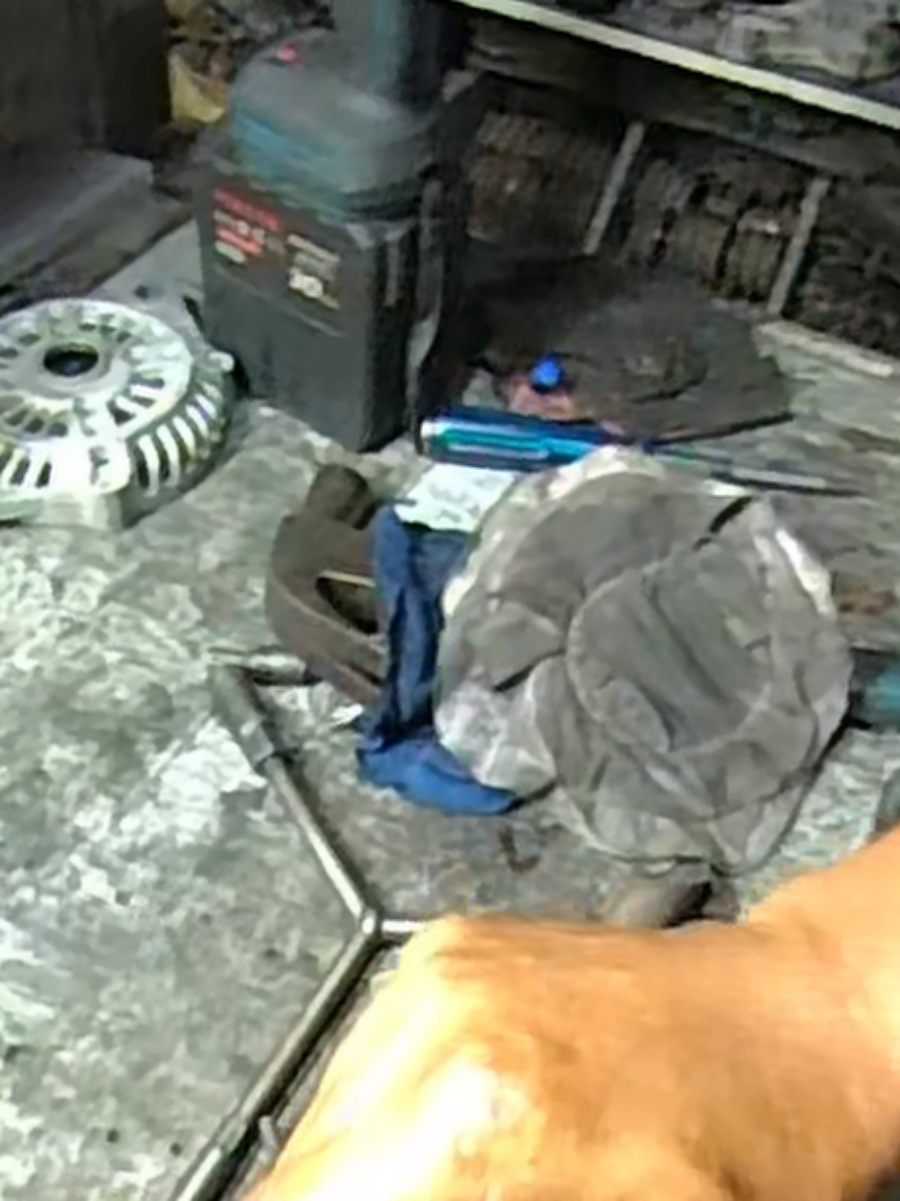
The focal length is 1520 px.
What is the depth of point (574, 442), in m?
0.708
